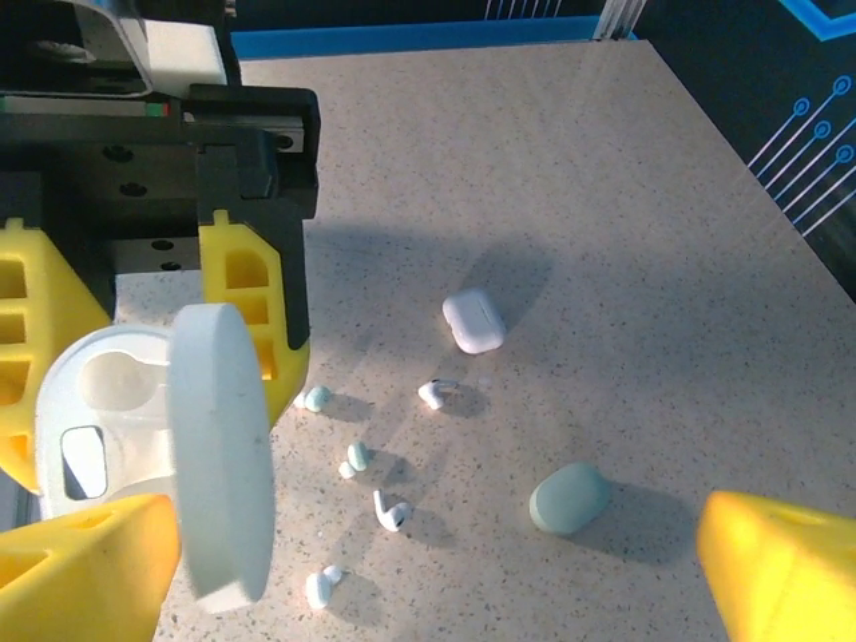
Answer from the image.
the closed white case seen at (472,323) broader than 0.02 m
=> Yep.
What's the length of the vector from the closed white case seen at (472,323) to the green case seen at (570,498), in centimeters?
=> 16 cm.
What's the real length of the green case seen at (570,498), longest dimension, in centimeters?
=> 6 cm.
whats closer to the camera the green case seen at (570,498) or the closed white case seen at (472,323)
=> The green case.
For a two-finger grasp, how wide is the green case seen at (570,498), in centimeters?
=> 4 cm.
